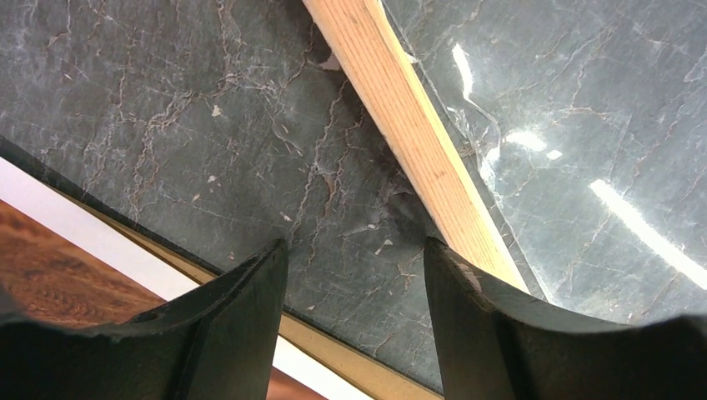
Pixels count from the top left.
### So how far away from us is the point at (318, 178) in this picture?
Close to 14.1 cm.

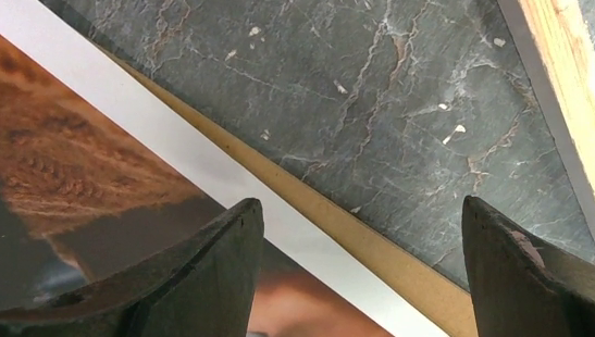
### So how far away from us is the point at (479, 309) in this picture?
Close to 12.0 cm.

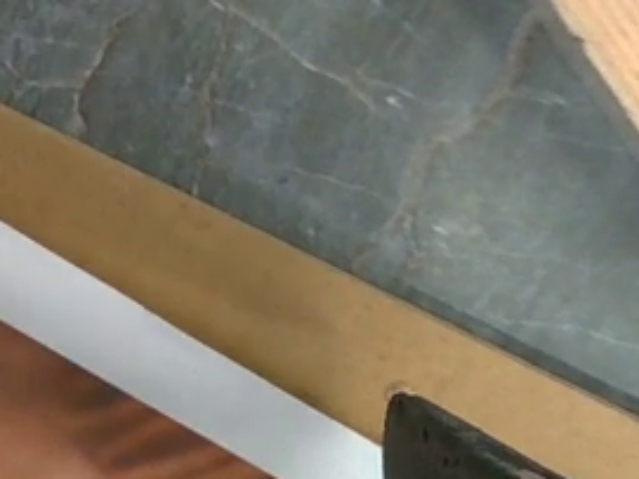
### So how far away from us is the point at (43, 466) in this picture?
Close to 17.0 cm.

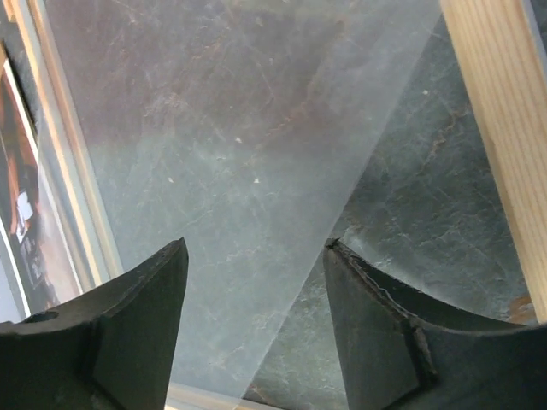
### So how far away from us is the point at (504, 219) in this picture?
Close to 12.4 cm.

